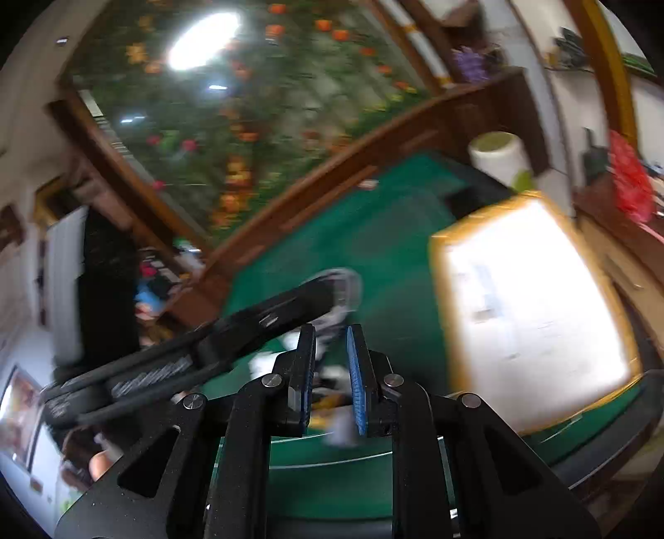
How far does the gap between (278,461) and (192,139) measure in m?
1.578

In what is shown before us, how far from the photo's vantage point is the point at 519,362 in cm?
20.3

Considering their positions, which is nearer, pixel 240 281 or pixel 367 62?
pixel 240 281

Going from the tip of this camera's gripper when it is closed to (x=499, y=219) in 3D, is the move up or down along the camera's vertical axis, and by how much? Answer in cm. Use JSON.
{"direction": "up", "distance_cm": 11.3}

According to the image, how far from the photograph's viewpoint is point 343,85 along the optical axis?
3.727ft

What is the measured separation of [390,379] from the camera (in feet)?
0.258

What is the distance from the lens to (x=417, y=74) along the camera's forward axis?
41.94 inches

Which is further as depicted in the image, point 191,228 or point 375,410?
point 191,228

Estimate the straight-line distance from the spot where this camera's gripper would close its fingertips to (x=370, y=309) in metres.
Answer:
0.293

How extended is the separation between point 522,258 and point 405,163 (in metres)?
0.536

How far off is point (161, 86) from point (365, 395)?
176.6cm

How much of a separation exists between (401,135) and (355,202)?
801mm

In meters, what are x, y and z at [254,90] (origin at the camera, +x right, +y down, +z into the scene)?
(-0.407, -0.994, 1.098)

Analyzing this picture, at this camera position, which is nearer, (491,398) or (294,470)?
(491,398)

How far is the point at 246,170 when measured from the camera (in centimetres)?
136.8

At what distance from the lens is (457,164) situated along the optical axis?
1.725ft

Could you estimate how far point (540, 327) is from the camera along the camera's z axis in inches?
8.08

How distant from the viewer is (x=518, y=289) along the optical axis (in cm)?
24.7

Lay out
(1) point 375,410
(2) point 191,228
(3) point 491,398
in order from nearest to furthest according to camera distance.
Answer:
(1) point 375,410 < (3) point 491,398 < (2) point 191,228

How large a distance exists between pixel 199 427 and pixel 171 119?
167.9 cm

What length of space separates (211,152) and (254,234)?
1.904ft

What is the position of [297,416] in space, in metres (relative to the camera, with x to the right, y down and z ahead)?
(-0.010, 0.045, 0.071)

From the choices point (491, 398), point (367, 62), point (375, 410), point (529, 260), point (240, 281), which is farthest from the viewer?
point (367, 62)

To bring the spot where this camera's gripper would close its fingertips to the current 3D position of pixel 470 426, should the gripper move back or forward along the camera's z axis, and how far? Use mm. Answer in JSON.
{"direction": "back", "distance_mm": 75}

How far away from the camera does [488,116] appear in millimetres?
1017

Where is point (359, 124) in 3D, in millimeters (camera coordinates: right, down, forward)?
(172, -836, 1265)

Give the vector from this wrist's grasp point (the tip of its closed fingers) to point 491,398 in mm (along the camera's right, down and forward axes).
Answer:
(166, 94, 71)
